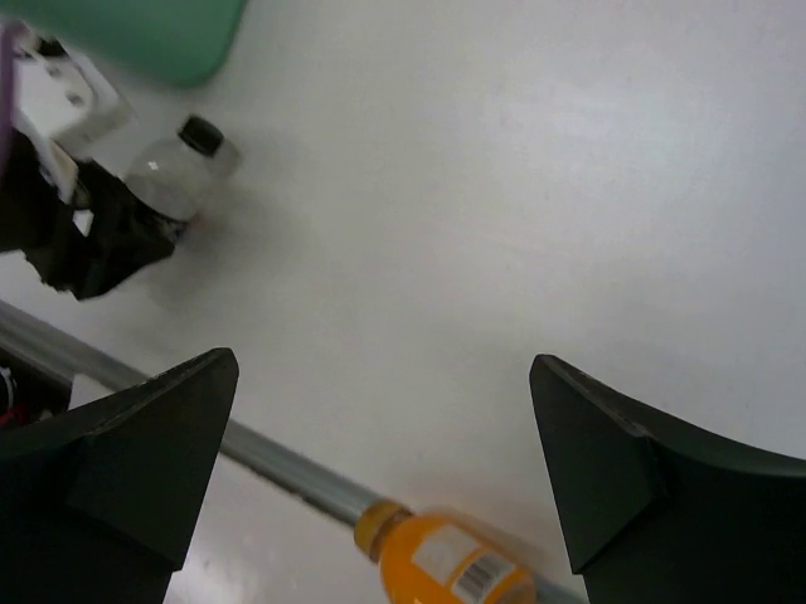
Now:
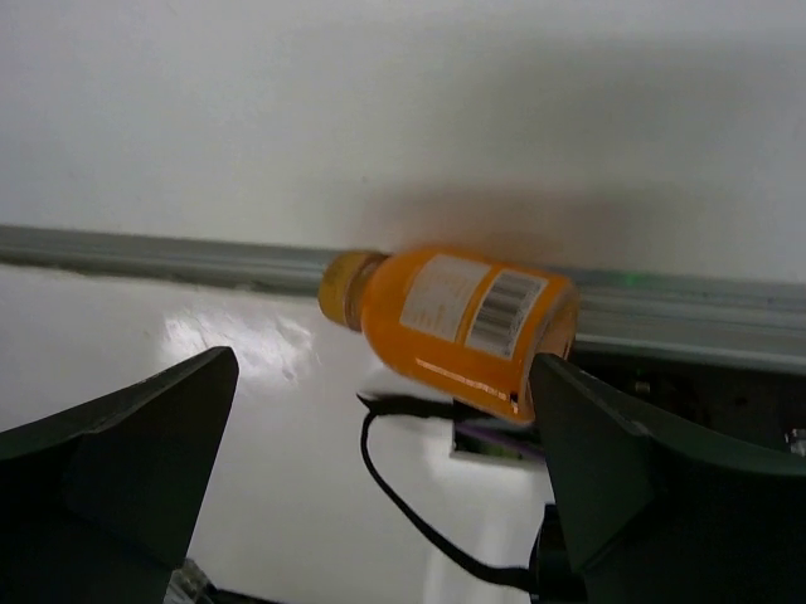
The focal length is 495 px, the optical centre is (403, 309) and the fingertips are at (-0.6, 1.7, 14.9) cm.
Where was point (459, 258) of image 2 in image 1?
[462, 532]
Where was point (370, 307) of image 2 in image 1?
[390, 547]
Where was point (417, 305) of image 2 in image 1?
[426, 551]
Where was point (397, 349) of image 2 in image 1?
[401, 582]
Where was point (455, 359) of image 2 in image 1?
[440, 599]
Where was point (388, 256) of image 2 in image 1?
[413, 514]
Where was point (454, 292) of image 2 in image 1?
[452, 551]
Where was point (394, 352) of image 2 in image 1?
[398, 590]
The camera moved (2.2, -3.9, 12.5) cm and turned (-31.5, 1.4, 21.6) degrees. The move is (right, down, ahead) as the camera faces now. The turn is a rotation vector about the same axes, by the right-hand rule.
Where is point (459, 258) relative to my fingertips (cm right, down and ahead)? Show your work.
In image 1: (462, 532)
Lens distortion: small
Without the rotation = (462, 532) rotated by (31.5, -1.4, -21.6) degrees = (469, 220)
Disparity in y = 220 - 258 = -38 px
Pixels from centre = 220 - 309 = -89 px
Depth = (focal length · move down - pixels from centre · move ahead) / disparity = (495 · (-3.9) - (-89) · 12.5) / (-38) = (-1930.5 - (-1112.5)) / (-38) = -818 / (-38) = 21.5 cm
Right of the camera = (x - centre x) · depth / focal length = (459 - 403) · 21.5 / 495 = 2.4 cm
Down from the camera = (y - centre y) · depth / focal length = (258 - 309) · 21.5 / 495 = -2.2 cm
From the fingertips = (right, down, depth) - fingertips = (2.4, -2.2, 21.5) - (-0.6, 1.7, 14.9) = (3.0, -3.9, 6.6) cm
Between the fingers? no
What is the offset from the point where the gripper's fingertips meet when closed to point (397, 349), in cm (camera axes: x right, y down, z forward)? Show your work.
In image 1: (401, 582)
Lens distortion: small
Without the rotation = (401, 582) rotated by (31.5, -1.4, -21.6) degrees = (430, 278)
Disparity in y = 278 - 349 = -71 px
Pixels from centre = 278 - 309 = -31 px
Depth = (focal length · move down - pixels from centre · move ahead) / disparity = (495 · (-3.9) - (-31) · 12.5) / (-71) = (-1930.5 - (-387.5)) / (-71) = -1543 / (-71) = 21.7 cm
Right of the camera = (x - centre x) · depth / focal length = (397 - 403) · 21.7 / 495 = -0.3 cm
Down from the camera = (y - centre y) · depth / focal length = (349 - 309) · 21.7 / 495 = 1.8 cm
From the fingertips = (right, down, depth) - fingertips = (-0.3, 1.8, 21.7) - (-0.6, 1.7, 14.9) = (0.3, 0.1, 6.8) cm
Between the fingers? no
